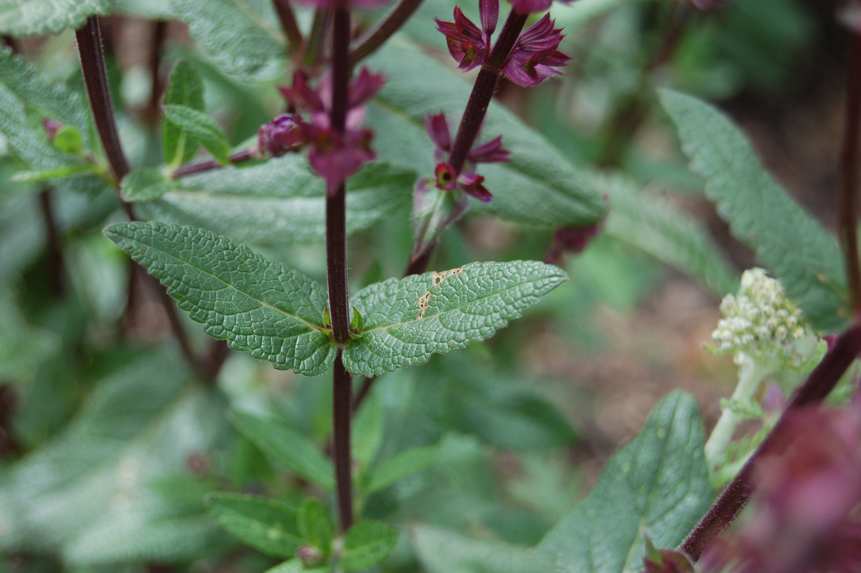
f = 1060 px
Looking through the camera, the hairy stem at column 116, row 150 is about twenty-seven centimetres away.
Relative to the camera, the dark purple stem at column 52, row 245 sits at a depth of thirty-eight centimetres.
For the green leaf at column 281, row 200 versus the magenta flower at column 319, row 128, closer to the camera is the magenta flower.
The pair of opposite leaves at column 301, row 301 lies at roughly twenty-four centimetres from the camera.
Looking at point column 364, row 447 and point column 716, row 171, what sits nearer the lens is point column 716, row 171.
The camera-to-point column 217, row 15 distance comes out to twenty-nine centimetres.
